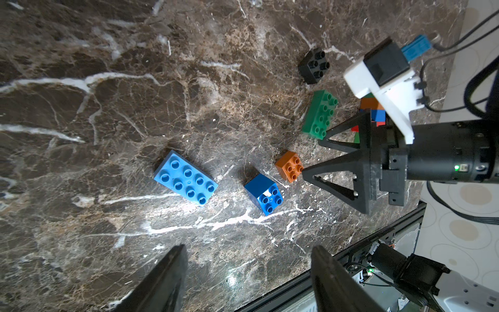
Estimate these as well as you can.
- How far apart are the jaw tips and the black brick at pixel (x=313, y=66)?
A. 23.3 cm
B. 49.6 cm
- A
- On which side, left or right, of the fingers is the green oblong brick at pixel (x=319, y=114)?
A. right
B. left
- A
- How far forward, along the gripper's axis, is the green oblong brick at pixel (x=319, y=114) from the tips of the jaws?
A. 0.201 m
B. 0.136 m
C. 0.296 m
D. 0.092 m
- A
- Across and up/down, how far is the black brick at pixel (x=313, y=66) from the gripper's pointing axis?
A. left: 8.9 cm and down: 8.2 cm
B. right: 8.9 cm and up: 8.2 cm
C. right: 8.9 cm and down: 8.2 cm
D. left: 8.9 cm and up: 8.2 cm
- B
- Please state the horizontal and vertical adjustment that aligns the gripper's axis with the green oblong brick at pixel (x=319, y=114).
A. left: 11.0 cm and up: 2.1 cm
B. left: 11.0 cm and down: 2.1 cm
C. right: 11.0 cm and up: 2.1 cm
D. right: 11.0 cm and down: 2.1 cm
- C
